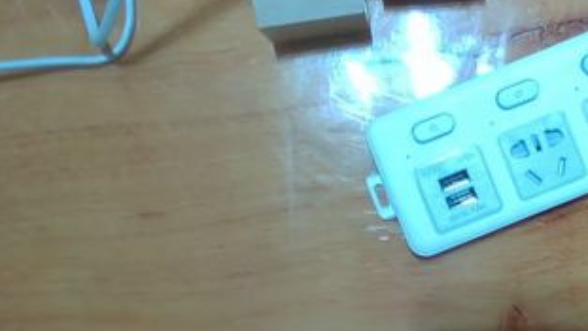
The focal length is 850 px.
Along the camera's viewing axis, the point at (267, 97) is 0.434 m out.
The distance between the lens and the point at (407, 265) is 0.423 m.
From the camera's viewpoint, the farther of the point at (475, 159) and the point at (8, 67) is the point at (8, 67).
